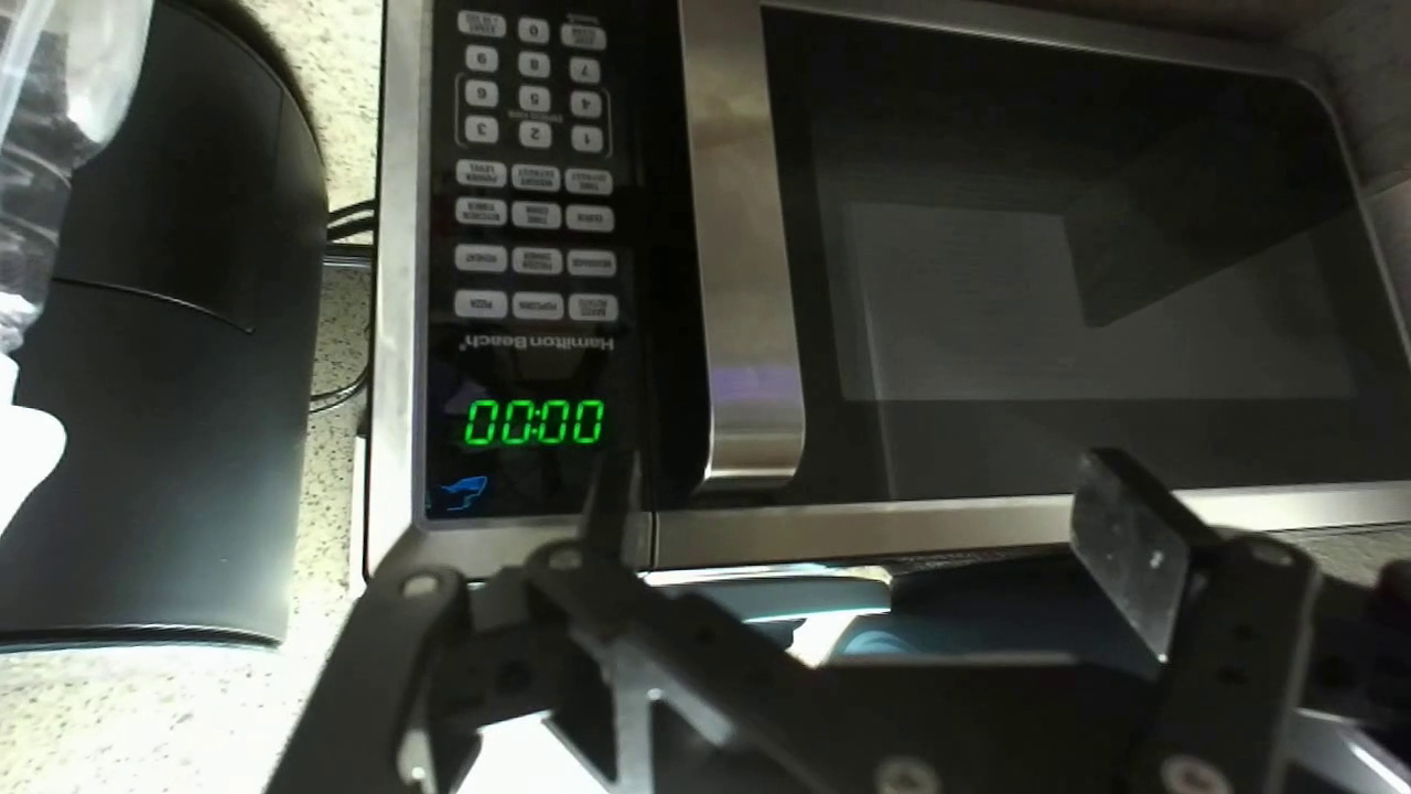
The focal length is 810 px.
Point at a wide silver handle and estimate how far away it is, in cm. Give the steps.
Position in the image: (746, 299)
Edge pixels: (698, 245), (784, 241)
Apparent size = √((784 − 698)² + (245 − 241)²) = 86 px
Physical size ≈ 2.9 cm
Distance from the camera = focal length × physical size / apparent size = 810 × 2.9 / 86 = 27.3 cm
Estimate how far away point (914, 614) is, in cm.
35.8
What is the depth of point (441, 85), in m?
0.29
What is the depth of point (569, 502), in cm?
26.2
